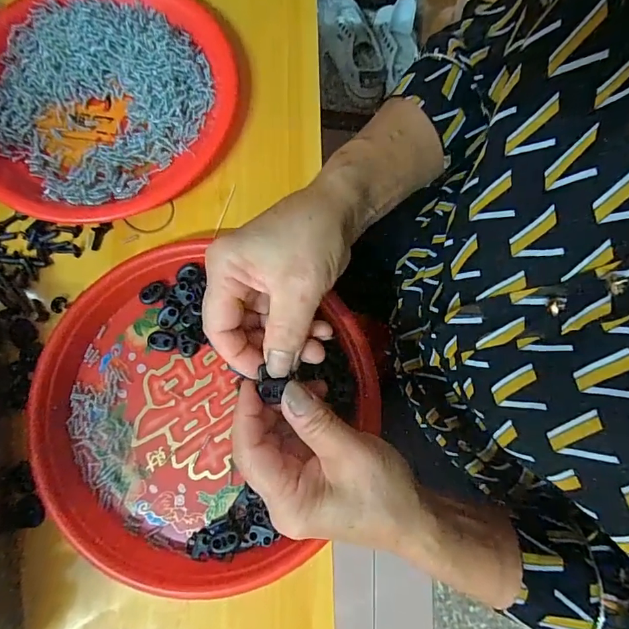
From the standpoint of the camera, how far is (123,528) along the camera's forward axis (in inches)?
12.15

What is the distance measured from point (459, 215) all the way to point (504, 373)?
91 mm

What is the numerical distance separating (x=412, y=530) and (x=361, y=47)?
0.92 metres

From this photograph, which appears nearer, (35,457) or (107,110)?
(35,457)

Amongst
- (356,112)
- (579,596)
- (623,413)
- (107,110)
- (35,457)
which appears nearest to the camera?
(623,413)

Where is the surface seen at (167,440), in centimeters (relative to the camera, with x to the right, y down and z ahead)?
(-10.8, 9.3, 32.4)

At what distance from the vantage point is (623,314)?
0.19 m

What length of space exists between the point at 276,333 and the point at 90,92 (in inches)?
11.89

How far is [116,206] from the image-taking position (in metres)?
0.34

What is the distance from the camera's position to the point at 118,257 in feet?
1.16

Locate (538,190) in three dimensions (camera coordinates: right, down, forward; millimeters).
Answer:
(107, -59, 214)

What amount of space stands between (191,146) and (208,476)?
26.5 cm

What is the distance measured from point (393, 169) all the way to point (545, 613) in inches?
10.62

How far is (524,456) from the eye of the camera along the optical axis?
0.23 meters

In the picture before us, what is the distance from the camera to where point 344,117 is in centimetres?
93.5

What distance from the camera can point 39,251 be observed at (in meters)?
0.35

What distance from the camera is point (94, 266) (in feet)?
1.15

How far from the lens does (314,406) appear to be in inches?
9.51

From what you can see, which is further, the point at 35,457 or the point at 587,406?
the point at 35,457

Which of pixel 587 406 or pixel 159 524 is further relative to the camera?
pixel 159 524

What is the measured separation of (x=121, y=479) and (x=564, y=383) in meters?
0.29

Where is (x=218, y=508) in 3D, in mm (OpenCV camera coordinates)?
(-68, 138, 315)

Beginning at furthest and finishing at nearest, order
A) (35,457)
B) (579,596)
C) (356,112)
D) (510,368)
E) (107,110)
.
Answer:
(356,112), (107,110), (35,457), (579,596), (510,368)
